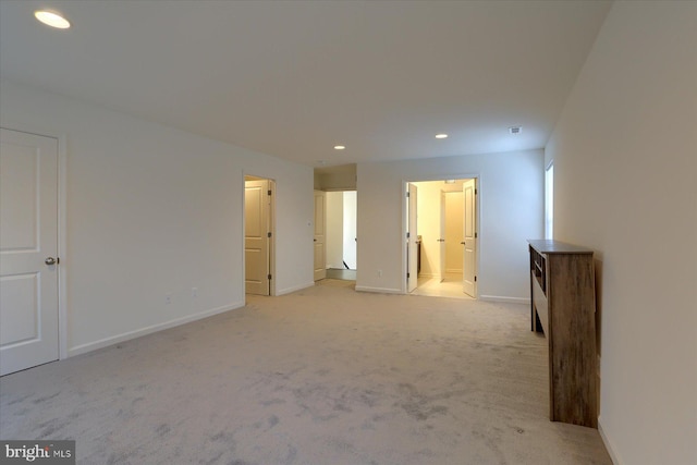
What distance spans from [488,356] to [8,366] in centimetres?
409

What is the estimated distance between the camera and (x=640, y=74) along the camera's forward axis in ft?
4.85

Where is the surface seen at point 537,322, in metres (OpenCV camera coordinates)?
(2.17, 1.04, 3.97)

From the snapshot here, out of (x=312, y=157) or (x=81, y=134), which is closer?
(x=81, y=134)

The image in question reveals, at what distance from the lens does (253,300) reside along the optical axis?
5.65m

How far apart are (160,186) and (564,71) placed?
13.5ft

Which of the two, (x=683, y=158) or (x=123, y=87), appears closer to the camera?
(x=683, y=158)

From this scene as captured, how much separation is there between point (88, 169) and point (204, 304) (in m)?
2.10

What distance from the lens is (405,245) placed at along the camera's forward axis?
606 cm

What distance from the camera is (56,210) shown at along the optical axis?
310 centimetres

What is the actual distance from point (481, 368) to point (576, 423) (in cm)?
85

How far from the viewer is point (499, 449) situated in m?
1.88

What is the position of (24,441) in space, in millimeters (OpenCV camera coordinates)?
(-1834, 1184, 1956)

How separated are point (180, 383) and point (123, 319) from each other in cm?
148

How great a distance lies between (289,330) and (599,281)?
305cm

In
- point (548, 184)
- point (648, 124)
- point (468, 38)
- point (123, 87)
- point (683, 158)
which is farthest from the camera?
point (548, 184)

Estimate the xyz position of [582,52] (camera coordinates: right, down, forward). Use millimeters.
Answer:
(1594, -1226, 2357)

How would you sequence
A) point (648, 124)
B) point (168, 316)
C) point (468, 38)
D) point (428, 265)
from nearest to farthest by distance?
point (648, 124) → point (468, 38) → point (168, 316) → point (428, 265)

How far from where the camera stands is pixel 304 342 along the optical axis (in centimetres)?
360

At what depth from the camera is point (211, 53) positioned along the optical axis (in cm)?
238

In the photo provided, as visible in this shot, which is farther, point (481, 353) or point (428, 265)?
point (428, 265)

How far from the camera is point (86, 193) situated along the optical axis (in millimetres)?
3318

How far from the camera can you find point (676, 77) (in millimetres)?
1172
